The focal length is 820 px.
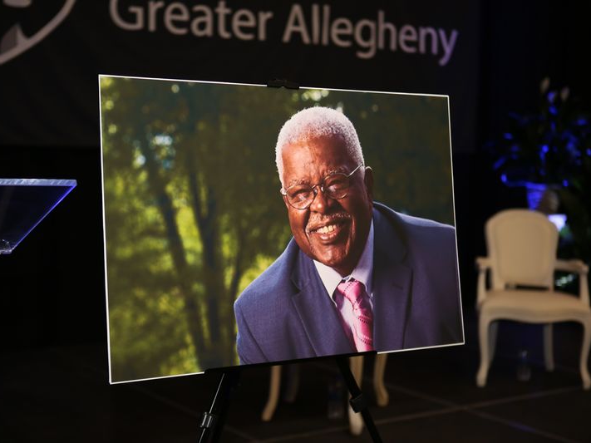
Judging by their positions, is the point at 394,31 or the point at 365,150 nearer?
the point at 365,150

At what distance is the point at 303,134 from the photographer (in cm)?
273

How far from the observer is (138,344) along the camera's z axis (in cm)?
245

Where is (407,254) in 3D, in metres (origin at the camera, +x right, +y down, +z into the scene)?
(0.40, 0.12, 2.89)

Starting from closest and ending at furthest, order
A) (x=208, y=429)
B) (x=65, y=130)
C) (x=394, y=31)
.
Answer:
1. (x=208, y=429)
2. (x=65, y=130)
3. (x=394, y=31)

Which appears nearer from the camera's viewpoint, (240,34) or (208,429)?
(208,429)

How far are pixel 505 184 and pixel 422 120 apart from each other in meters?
3.92

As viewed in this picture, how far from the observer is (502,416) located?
397 cm

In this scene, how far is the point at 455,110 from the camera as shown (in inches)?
251

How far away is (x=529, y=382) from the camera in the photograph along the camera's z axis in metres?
4.64

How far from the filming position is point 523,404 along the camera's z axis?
4.20 meters

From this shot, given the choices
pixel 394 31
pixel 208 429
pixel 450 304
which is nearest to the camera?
pixel 208 429

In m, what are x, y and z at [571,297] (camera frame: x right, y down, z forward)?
(1.56, 0.43, 4.63)

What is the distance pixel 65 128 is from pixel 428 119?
9.01ft

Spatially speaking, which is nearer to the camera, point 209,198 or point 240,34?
point 209,198

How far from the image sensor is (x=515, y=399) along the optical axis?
430 cm

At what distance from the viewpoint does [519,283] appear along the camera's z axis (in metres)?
5.01

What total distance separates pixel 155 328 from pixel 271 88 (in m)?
0.88

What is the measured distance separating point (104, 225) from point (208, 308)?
1.41 ft

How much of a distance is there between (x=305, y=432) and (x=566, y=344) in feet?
8.71

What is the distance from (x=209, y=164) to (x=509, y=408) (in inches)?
91.3

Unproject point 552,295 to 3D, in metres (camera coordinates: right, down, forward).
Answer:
(1.46, 0.42, 4.64)

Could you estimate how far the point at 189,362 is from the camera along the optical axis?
8.31 ft
